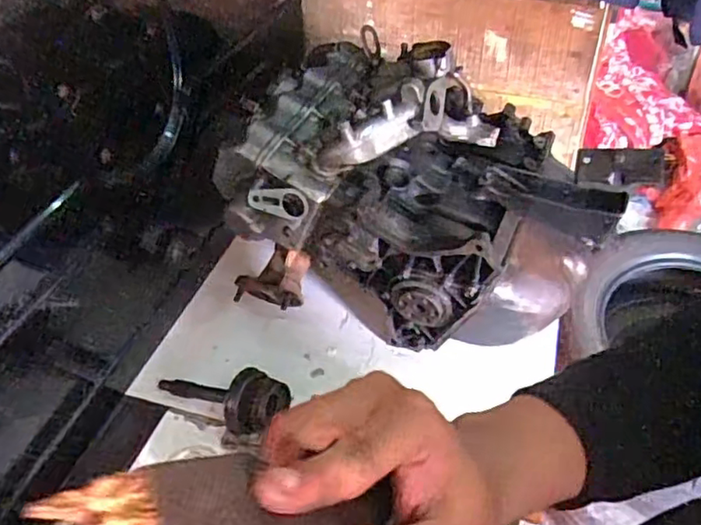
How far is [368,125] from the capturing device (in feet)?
2.344

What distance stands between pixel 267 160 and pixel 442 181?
0.774 feet

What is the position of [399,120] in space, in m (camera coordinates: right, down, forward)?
(0.061, -0.174, 0.720)

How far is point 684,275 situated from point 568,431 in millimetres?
1064

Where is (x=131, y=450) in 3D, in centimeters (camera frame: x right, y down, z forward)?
(-27.5, 23.5, 82.1)

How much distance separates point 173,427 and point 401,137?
0.483m

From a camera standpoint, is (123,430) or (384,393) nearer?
(384,393)

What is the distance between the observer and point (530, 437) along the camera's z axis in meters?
0.316

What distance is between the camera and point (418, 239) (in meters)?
0.738

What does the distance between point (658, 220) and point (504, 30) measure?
3.597 ft

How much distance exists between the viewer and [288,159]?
0.741 metres

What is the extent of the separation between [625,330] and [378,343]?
64.6 cm

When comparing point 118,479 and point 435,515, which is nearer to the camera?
point 118,479

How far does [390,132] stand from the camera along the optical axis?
2.371 feet

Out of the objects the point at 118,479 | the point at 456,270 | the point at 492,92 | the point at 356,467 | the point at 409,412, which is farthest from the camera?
the point at 492,92

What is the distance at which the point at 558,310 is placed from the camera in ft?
2.592

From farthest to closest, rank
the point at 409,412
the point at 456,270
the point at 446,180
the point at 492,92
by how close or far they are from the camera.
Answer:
the point at 492,92
the point at 446,180
the point at 456,270
the point at 409,412

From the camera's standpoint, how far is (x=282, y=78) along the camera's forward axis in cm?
82.8

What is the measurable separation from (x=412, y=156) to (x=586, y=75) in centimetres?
38.0

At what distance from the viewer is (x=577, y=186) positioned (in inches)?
29.45

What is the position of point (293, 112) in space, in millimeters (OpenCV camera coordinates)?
(-74, -199, 785)

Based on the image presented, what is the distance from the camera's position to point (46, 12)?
2.018 ft

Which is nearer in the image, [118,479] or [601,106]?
[118,479]
